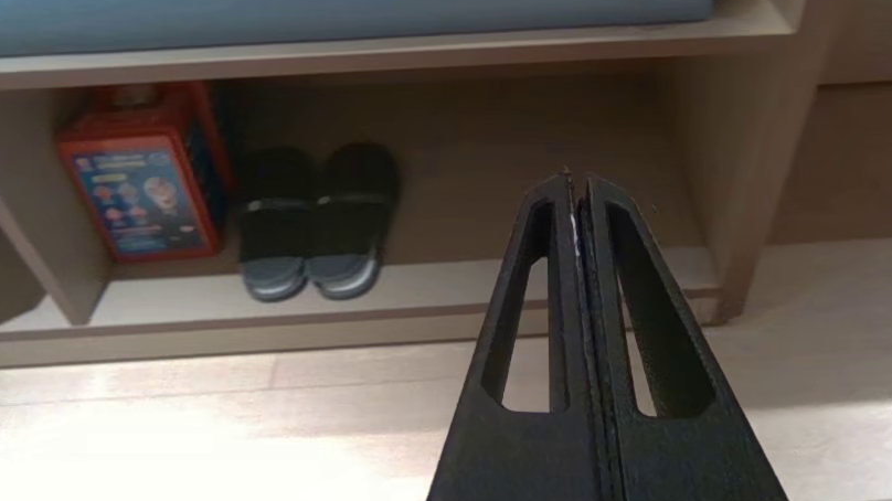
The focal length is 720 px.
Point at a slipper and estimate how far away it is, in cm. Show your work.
Location: (357, 203)
Endpoints: (314, 212), (388, 229)
Span in the image = sqrt((388 - 314)^2 + (229 - 212)^2) = 76 px
True span: about 10.1 cm
Depth = focal length * true span / span in the image = 720 * 10.1 / 76 = 95.7 cm
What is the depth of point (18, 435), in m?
0.844
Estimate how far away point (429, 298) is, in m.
0.894
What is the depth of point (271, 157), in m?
1.038
